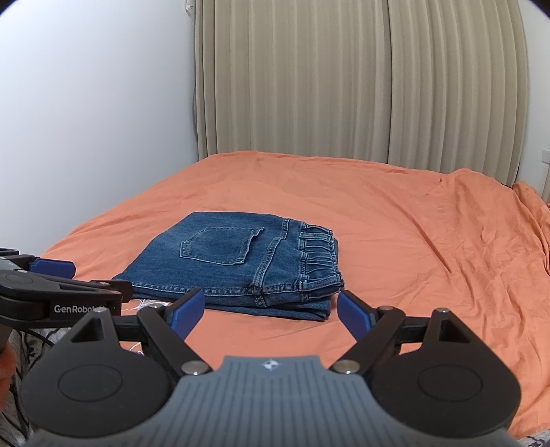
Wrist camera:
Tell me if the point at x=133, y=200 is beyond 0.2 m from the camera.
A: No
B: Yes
B
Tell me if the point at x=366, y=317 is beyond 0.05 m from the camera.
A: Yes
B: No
A
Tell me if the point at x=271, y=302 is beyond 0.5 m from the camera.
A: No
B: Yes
A
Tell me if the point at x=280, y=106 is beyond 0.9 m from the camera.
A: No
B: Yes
B
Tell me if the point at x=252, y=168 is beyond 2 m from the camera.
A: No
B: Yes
A
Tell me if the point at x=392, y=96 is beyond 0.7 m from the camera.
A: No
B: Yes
B
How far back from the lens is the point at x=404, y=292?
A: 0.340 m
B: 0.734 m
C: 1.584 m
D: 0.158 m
A
